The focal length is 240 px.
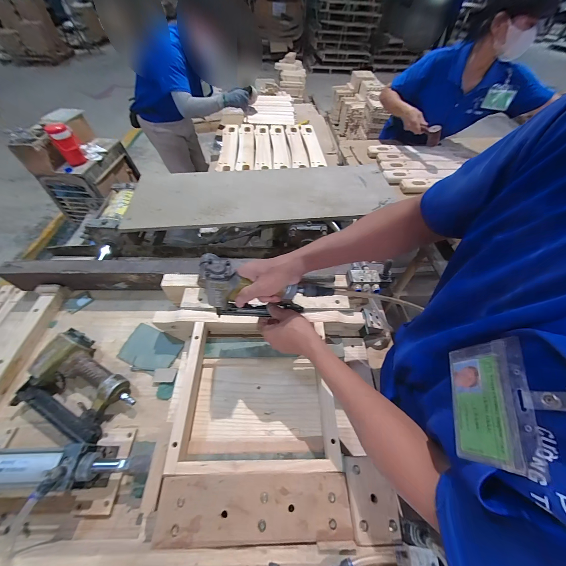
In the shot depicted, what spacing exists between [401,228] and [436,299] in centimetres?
12.1

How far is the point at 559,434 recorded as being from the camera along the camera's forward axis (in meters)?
0.165

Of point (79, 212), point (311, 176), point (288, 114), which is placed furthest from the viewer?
point (79, 212)

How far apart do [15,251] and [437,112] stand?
2.930 metres

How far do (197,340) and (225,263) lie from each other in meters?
0.194

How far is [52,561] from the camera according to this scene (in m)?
0.310

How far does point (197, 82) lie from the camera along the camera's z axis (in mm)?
1382

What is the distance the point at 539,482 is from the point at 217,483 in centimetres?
39.0

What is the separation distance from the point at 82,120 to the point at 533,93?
2653 millimetres

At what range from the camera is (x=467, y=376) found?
24.4cm

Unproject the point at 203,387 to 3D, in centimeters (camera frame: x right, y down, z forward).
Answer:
(-16.9, 22.3, 50.9)

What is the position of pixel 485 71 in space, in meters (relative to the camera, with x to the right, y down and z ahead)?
(0.791, -0.827, 0.933)

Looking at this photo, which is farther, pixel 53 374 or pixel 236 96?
pixel 236 96

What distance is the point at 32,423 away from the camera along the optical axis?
1.536 ft

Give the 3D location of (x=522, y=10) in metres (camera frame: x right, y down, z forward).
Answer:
(0.780, -0.888, 0.778)

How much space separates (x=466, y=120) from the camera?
1.075 meters

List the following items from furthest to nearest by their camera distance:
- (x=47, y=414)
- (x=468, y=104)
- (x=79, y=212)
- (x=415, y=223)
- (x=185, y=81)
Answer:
(x=79, y=212) → (x=185, y=81) → (x=468, y=104) → (x=47, y=414) → (x=415, y=223)

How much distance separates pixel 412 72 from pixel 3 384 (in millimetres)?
1658

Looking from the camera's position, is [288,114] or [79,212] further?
[79,212]

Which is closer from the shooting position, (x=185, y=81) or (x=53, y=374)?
(x=53, y=374)

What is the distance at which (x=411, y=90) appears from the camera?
1.044 metres

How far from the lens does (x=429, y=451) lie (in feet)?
0.981

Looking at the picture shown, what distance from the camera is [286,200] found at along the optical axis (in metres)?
0.731
